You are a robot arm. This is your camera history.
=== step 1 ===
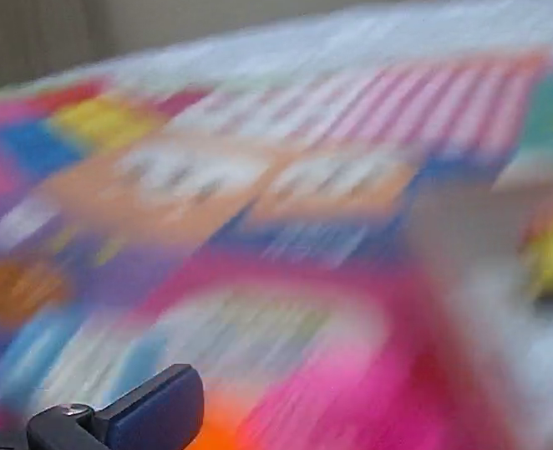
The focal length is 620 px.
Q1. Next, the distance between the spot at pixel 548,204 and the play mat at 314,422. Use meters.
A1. 0.187 meters.

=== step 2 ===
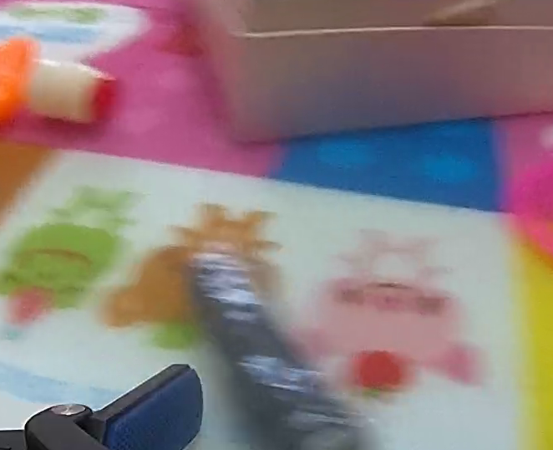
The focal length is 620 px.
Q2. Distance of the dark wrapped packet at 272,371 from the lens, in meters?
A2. 0.152 meters.

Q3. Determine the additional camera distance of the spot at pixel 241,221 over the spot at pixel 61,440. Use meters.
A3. 0.137 meters.

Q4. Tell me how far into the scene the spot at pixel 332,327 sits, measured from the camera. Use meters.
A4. 0.185 meters.

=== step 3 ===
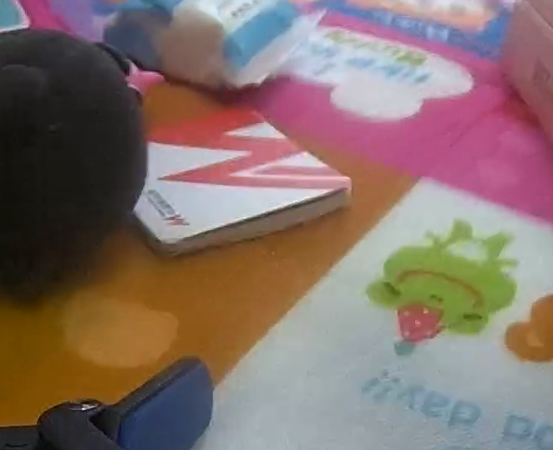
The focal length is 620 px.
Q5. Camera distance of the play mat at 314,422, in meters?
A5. 0.151 meters.

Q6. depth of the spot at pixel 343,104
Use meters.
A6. 0.321 meters.

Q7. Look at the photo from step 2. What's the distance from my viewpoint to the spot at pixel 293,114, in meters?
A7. 0.264 meters.

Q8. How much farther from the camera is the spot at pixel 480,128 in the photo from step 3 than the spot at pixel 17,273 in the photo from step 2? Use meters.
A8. 0.109 meters.

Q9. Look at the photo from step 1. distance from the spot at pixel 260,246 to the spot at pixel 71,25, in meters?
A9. 1.670 meters.

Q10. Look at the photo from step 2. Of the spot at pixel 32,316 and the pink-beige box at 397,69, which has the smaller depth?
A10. The spot at pixel 32,316.

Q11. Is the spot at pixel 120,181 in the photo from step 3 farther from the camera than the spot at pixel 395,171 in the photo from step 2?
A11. No.

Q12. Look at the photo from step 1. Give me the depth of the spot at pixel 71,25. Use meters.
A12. 1.853 meters.

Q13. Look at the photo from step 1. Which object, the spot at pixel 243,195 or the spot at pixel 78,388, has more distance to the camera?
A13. The spot at pixel 243,195.

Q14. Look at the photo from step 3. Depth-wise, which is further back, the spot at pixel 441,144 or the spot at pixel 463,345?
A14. The spot at pixel 441,144.

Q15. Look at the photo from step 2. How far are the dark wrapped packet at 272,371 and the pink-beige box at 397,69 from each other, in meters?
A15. 0.159 meters.

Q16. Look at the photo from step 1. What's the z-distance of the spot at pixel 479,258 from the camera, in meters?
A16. 0.358 meters.

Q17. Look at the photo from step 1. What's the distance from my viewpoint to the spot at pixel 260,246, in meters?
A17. 0.455 meters.

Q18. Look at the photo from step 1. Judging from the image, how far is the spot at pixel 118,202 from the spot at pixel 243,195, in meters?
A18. 0.113 meters.

